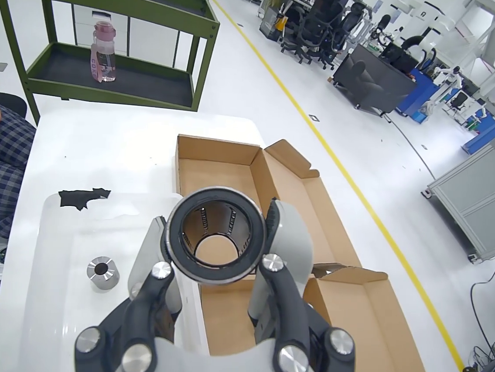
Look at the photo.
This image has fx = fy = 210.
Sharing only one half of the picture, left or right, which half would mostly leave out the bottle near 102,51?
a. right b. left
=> a
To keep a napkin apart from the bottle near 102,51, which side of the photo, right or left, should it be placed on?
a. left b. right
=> b
